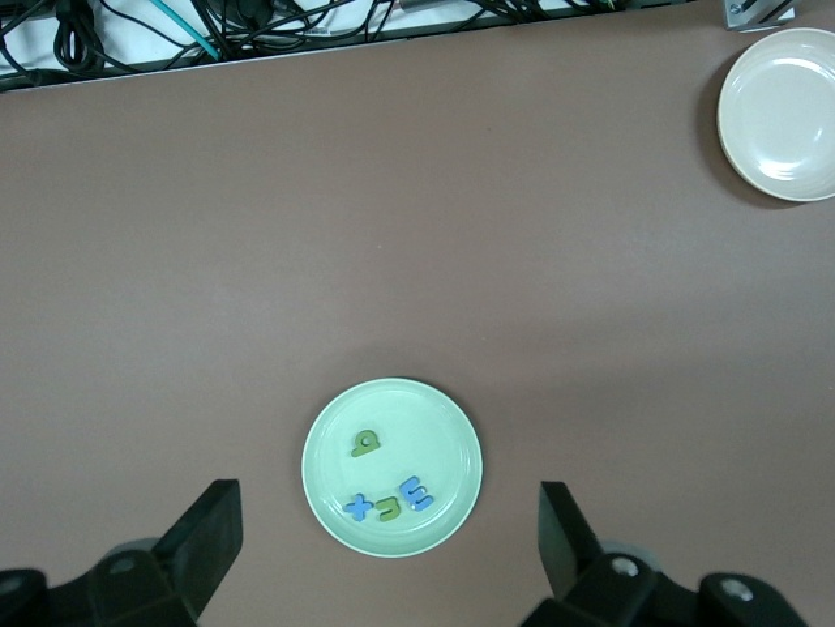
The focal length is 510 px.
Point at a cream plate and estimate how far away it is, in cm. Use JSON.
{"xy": [775, 116], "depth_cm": 59.8}
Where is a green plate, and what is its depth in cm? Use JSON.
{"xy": [393, 451], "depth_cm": 58.3}
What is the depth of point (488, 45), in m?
0.598
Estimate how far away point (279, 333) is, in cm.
58.6
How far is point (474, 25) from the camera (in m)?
0.599
